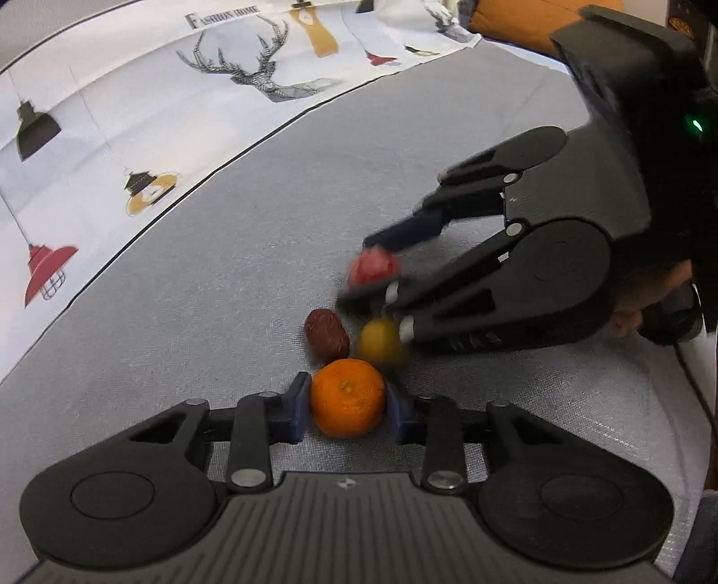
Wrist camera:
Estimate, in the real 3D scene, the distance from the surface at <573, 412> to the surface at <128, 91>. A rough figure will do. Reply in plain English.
The segment joining the surface at <573, 412> and the surface at <128, 91> has a length of 48 cm.
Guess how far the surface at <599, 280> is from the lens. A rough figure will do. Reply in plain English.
Looking through the camera, the surface at <599, 280> is about 8 cm away.
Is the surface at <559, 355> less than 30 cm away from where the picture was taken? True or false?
true
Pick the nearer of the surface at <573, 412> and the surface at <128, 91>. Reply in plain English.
Comparing how far the surface at <573, 412> and the surface at <128, 91> are from the camera, the nearer is the surface at <573, 412>.
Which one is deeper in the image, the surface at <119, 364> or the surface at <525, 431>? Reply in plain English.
Comparing how far the surface at <525, 431> and the surface at <119, 364> are from the camera, the farther is the surface at <119, 364>.
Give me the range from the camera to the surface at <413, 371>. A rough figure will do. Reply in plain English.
The surface at <413, 371> sits 16 cm from the camera.
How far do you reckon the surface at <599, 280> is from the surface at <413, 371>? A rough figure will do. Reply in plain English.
The actual distance between the surface at <599, 280> and the surface at <413, 371> is close to 10 cm.
